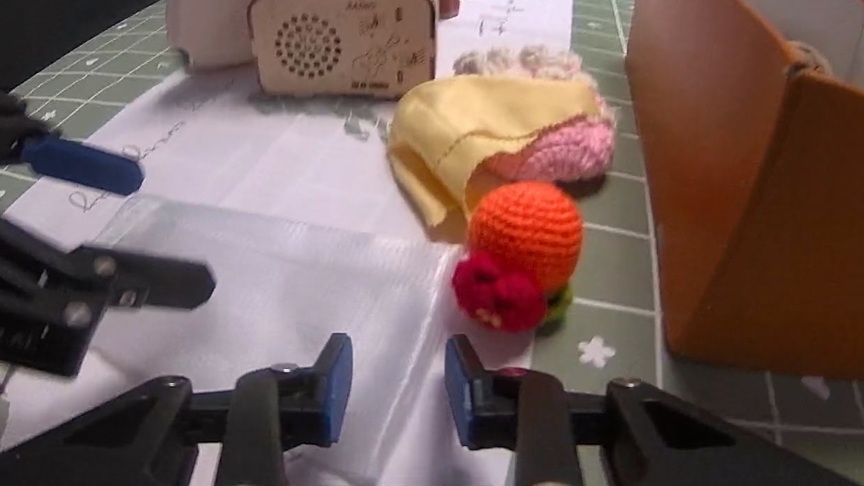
For a 7 centimeters opening, is the orange crochet ball @ 531,226 narrow enough?
yes
Figure out whether the orange crochet ball @ 531,226 or the orange box @ 811,200 is nearer the camera.
I'd say the orange box.
Find the depth of the yellow cloth @ 449,124.
Approximately 23.9 centimeters.
